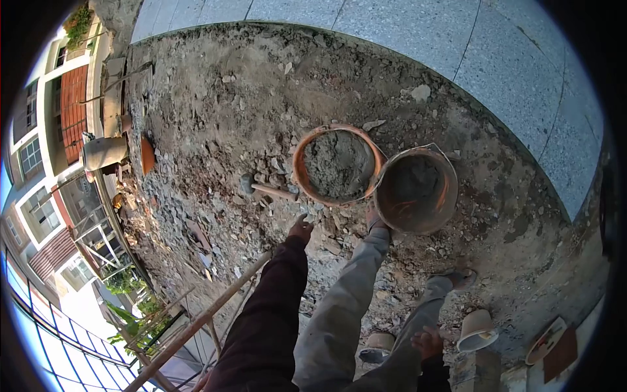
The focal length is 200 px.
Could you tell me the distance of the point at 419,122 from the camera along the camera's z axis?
52.1 cm

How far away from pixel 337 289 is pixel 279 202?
0.52m

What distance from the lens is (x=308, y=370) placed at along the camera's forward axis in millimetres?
350

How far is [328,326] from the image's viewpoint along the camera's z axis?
0.42 metres

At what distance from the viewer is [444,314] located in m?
0.78

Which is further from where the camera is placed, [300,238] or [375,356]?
[375,356]

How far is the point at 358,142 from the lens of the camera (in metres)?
0.52

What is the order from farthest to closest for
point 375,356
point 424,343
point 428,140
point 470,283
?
point 375,356 > point 470,283 > point 428,140 > point 424,343

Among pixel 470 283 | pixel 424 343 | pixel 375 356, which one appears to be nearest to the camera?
pixel 424 343

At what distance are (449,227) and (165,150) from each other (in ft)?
6.16

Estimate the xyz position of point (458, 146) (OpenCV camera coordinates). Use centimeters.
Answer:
(47.5, -20.6, 48.6)

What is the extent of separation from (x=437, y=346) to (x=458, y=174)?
52.0 cm

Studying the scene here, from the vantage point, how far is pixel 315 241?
0.92 meters

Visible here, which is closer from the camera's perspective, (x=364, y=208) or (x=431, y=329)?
(x=431, y=329)

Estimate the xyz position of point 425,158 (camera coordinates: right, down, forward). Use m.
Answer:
(0.365, -0.164, 0.537)

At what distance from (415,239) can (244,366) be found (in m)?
0.72

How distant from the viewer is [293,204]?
89.8 centimetres

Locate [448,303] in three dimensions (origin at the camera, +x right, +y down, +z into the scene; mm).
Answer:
(684, 453, 735)

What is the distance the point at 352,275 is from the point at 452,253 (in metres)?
0.46

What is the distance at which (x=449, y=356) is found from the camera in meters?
0.88

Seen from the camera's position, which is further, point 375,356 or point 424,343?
point 375,356

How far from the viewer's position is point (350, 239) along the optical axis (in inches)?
31.98

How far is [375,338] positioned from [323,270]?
56.1cm
